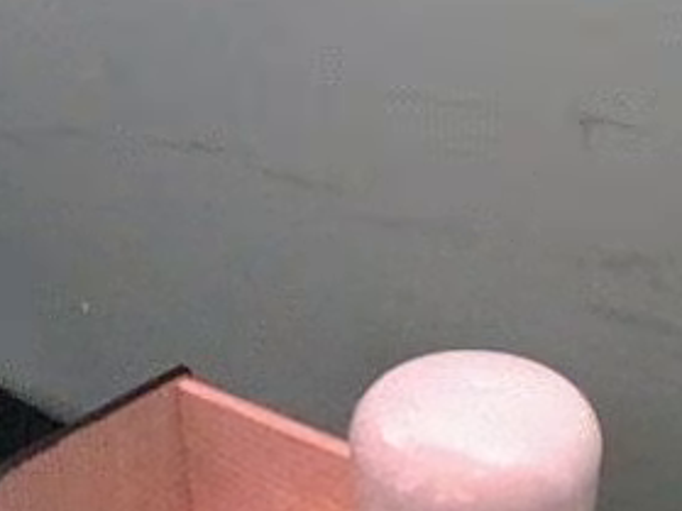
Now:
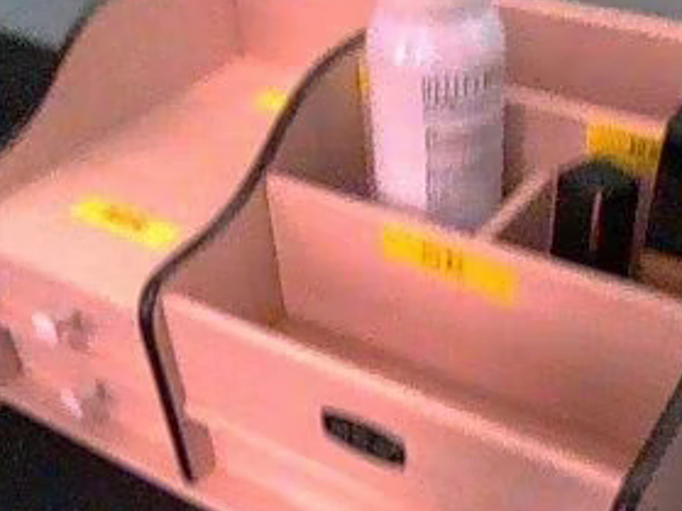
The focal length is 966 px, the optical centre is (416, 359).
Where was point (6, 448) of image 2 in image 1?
out of view
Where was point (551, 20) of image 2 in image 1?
out of view
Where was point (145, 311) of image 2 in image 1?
out of view
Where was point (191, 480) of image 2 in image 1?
out of view
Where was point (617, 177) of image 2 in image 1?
out of view
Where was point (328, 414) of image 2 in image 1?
out of view
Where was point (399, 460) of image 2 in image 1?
out of view
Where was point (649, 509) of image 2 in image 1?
out of view
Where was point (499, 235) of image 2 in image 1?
out of view
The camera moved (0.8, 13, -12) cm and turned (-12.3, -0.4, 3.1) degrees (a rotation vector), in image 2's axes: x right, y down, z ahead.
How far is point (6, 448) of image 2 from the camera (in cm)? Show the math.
Same point in image 1: out of view, so can't triangulate
Estimated depth ≈ 38.7 cm
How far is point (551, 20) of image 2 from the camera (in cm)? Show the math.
Same point in image 1: out of view, so can't triangulate
Estimated depth ≈ 36.4 cm
